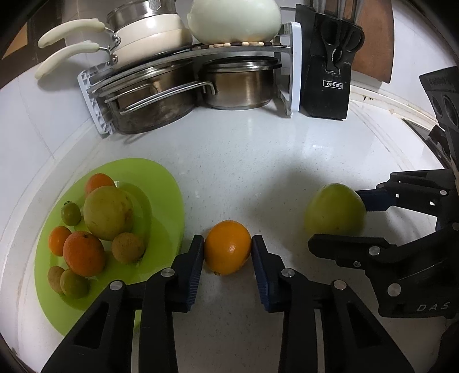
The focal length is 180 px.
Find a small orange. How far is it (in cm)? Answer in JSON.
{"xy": [228, 247], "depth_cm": 10.7}
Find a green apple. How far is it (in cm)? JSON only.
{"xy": [334, 209], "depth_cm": 9.9}
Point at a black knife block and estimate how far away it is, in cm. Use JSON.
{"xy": [330, 72], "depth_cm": 20.9}
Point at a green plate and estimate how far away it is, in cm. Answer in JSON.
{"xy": [161, 184], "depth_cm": 16.7}
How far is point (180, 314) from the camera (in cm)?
10.3
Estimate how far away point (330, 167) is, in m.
0.185
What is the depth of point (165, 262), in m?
0.114
